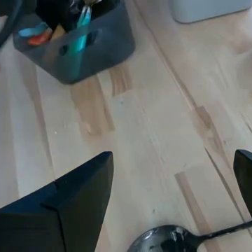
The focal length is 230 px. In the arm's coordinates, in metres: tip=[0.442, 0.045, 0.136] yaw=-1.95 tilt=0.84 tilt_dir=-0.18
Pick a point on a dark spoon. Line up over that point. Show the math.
Dark spoon: at (162, 240)
Where the gripper would land: (196, 203)
Gap right in the image ≈ -0.033 m
Gap up in the image ≈ -0.034 m
Image right, in the arm's axes = (cos(yaw), sin(yaw)) = (cos(-1.95), sin(-1.95)) = (-0.370, -0.929)
Image up, in the arm's axes = (-sin(yaw), cos(yaw)) = (0.929, -0.370)
Move = gap right × image right + gap up × image up = -0.033 × (-0.370, -0.929) + (-0.034) × (0.929, -0.370) = (-0.019, 0.043) m
Target = tip + move = (0.442, 0.045) + (-0.019, 0.043) = (0.423, 0.088) m
Length of the move = √((-0.019)² + 0.043²) = 0.047 m
Lined up before moving (within 0.02 m)? 0.047 ≥ 0.02, so no
